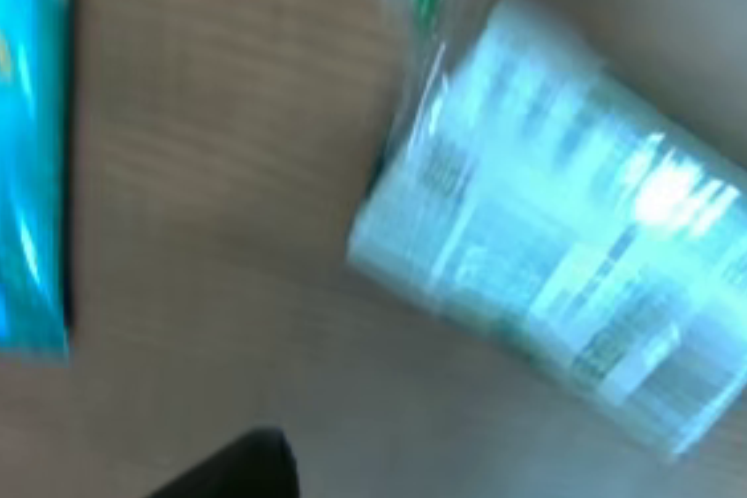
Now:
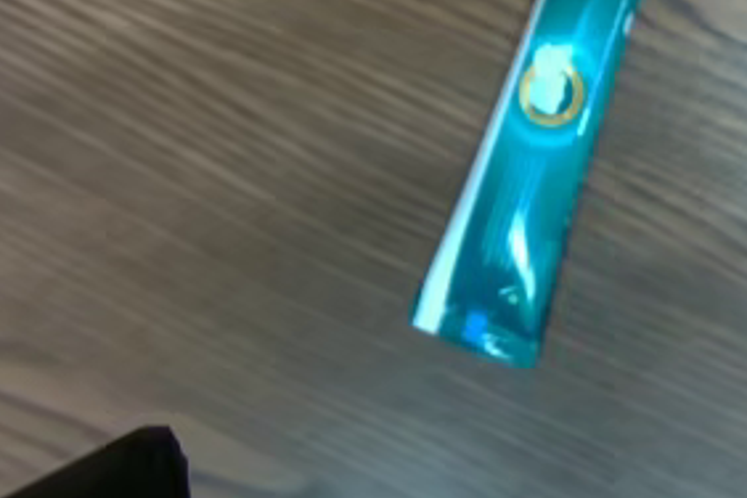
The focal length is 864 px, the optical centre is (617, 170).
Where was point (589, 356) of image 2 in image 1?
[134, 323]
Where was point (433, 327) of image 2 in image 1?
out of view
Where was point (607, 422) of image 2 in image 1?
[170, 387]
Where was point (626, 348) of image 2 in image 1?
[169, 309]
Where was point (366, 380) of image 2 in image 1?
out of view
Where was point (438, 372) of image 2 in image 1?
out of view
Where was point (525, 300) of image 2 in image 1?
[32, 278]
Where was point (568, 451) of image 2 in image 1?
[138, 423]
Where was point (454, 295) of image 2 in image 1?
out of view
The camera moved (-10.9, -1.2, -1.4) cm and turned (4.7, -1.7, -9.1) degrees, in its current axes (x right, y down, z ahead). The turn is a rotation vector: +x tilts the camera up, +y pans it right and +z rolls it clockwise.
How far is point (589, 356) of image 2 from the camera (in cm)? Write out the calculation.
Same point in image 1: (134, 323)
Lens distortion: small
Corrected for the turn = (134, 323) rotated by (-4.7, 1.7, 9.1) degrees = (137, 317)
Parallax in x = 137 − 589 = -452 px
Pixels from centre = 137 − 617 = -480 px
Depth = (focal length × move right − pixels from centre × move ahead) / parallax = (864 × (-10.9) − (-480) × (-1.4)) / (-452) = (-9417.6 − 672) / (-452) = -10089.6 / (-452) = 22.3 cm
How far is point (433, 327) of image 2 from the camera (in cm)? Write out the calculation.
Same point in image 1: out of view, so can't triangulate
Estimated depth ≈ 21.6 cm
